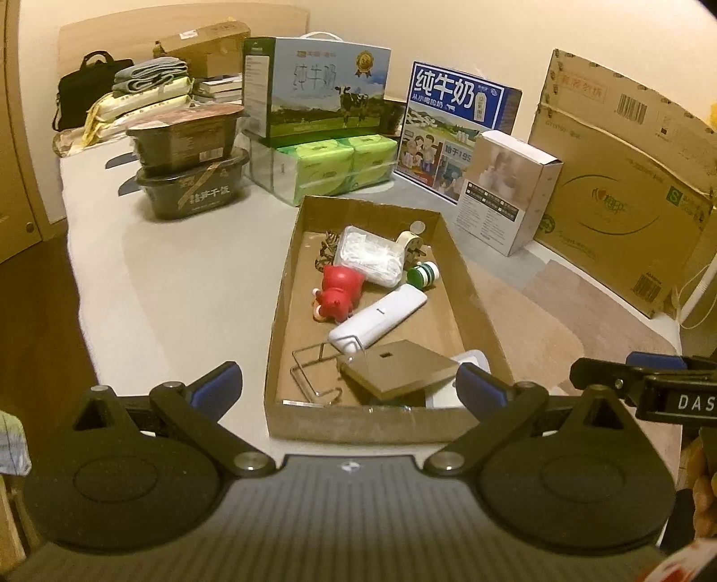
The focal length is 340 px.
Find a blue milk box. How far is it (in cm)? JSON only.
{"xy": [456, 130], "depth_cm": 60.1}
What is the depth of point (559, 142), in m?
0.497
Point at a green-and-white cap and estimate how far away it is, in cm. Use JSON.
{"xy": [422, 274], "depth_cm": 42.4}
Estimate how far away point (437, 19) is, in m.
1.034
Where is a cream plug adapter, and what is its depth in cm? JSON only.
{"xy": [410, 241], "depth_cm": 44.1}
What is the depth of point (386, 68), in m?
0.584
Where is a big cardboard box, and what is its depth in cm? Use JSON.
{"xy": [628, 178], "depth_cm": 42.0}
